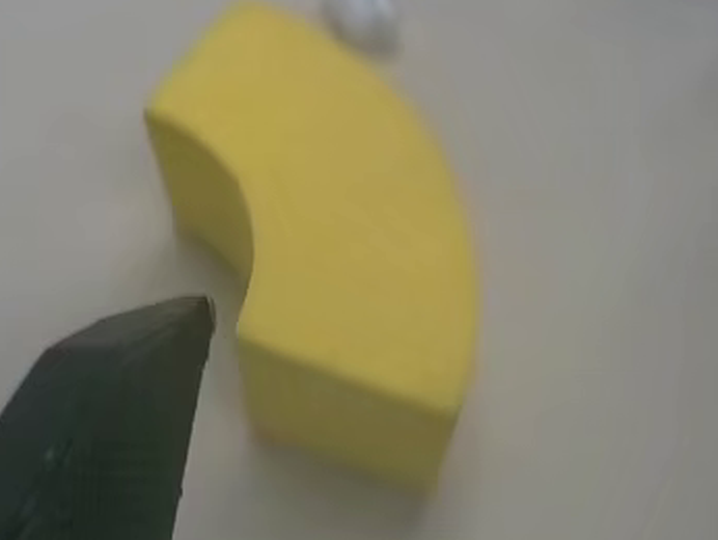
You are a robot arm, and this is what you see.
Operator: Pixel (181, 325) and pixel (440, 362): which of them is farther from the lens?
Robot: pixel (440, 362)
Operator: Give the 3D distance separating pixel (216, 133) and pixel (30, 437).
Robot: 0.12 metres
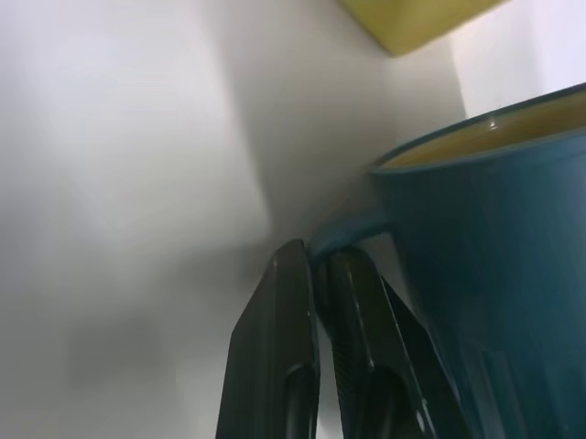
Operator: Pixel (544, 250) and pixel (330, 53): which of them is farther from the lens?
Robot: pixel (330, 53)
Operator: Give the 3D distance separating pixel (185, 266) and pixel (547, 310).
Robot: 0.08 metres
